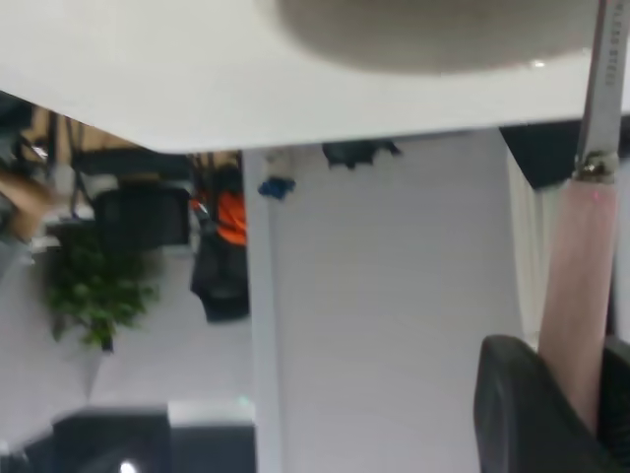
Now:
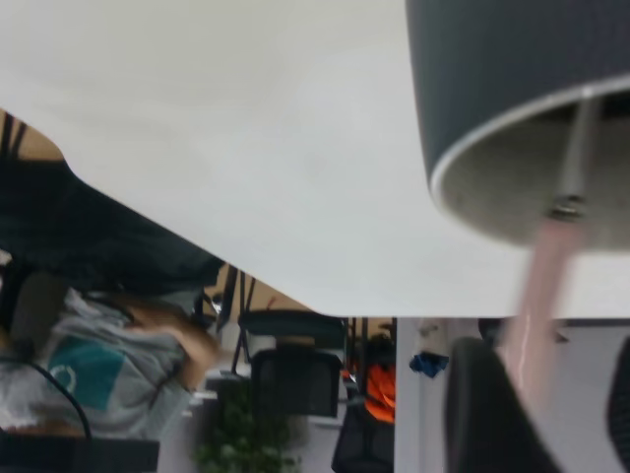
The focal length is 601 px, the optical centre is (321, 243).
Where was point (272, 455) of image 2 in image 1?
[128, 288]
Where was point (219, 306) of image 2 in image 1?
[42, 151]
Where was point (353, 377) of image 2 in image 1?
[203, 206]
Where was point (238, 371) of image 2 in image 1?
[79, 214]
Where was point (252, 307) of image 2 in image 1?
[85, 148]
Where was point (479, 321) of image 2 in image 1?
[323, 146]
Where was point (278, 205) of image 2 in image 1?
[90, 37]
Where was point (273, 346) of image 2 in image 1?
[114, 185]
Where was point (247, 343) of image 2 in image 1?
[84, 185]
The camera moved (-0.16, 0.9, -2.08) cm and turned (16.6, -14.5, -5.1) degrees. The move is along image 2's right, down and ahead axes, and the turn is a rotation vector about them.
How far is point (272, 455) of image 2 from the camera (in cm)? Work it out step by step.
In image 1: (128, 288)
Lens distortion: small
Corrected for the turn = (128, 288) rotated by (-16.6, 14.5, 5.1) degrees = (269, 455)
Shift in x = 269 - 272 = -3 px, too small to triangulate
Estimated depth ≈ 531.6 cm
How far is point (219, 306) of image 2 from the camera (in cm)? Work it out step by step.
In image 1: (42, 151)
Lens distortion: small
Corrected for the turn = (42, 151) rotated by (-16.6, 14.5, 5.1) degrees = (213, 311)
Shift in x = 213 - 219 = -6 px, too small to triangulate
Estimated depth ≈ 158.0 cm
